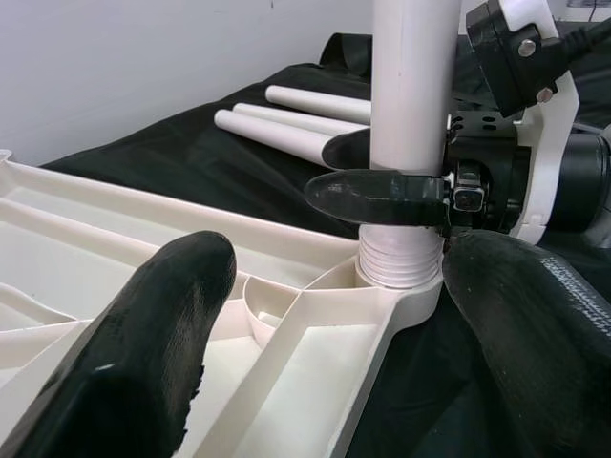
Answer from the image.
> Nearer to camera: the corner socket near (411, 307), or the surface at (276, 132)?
The corner socket near (411, 307)
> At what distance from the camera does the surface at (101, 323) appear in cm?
6 cm
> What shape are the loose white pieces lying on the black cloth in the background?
They are long, straight cylinders.
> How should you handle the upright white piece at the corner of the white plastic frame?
Grip it firmly but gently and keep it straight and in line with the corner so it doesn't tilt or jam.
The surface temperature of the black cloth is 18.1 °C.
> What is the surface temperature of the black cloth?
The black cloth's surface temperature is 18.1 °C.
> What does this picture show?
A black gripper holds a white tube upright at the corner of a ribbed white plastic frame, with more white tubes lying on a black cloth behind and two dark fingers in the foreground.
